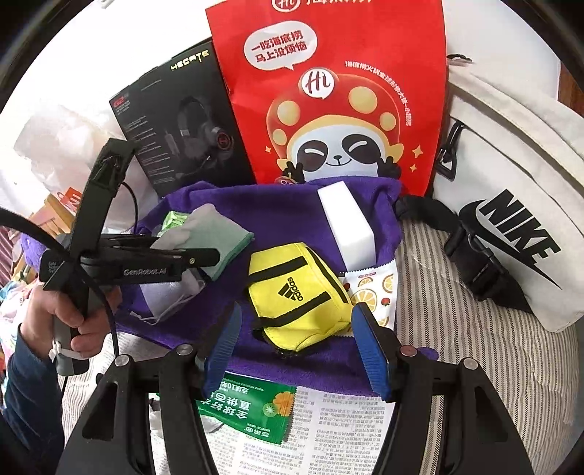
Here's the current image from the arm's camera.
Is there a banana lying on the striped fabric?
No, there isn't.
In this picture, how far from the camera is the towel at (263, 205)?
29 centimetres
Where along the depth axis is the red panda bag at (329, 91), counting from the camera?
18 centimetres
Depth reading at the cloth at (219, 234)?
24 centimetres
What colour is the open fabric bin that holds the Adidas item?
The fabric bin is purple.
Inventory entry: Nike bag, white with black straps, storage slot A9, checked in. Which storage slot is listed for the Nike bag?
Slot A9
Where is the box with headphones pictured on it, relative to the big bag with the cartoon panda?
The headphone box is next to the panda bag, on its left.
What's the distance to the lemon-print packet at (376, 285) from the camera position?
17 centimetres
